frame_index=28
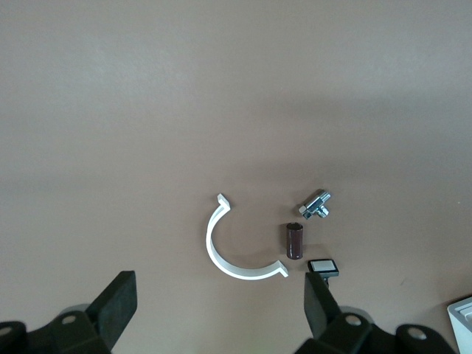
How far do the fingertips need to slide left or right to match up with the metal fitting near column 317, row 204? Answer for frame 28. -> Right by 0.146m.
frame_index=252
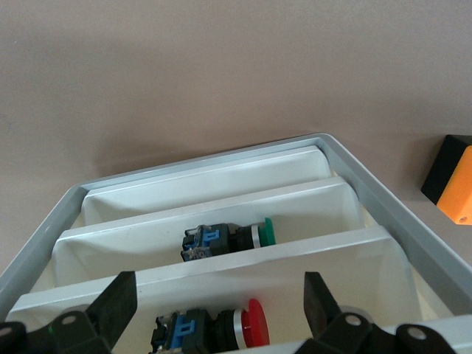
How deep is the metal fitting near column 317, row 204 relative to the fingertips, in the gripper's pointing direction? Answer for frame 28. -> 0.328m.
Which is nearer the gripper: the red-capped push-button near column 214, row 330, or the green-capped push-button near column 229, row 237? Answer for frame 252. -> The red-capped push-button.
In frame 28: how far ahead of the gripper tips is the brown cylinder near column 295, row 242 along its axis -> 0.336m.
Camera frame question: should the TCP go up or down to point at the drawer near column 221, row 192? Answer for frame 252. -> Up.
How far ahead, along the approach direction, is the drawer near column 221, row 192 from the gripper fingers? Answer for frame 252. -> 0.152m.
